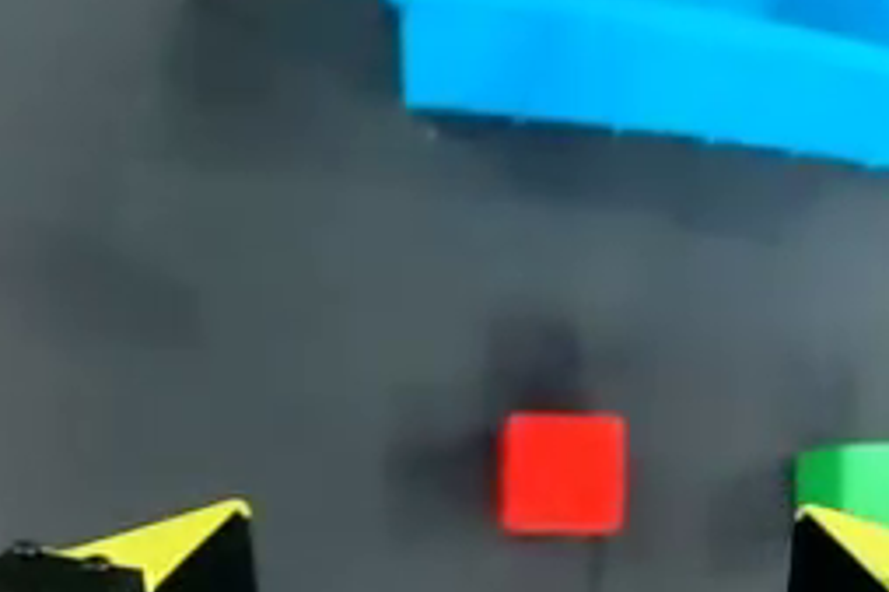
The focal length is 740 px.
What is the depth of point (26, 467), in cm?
18.4
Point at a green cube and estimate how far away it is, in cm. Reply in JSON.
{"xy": [866, 481], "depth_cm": 19.6}
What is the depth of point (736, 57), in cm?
20.7
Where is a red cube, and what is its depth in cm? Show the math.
Location: (554, 457)
Edges: (502, 474), (624, 474)
Size in pixels = 624 - 502 = 122 px
Physical size ≈ 3.2 cm
Depth = focal length · physical size / size in pixels = 740 · 3.2 / 122 = 19.4 cm
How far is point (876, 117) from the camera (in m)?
0.23
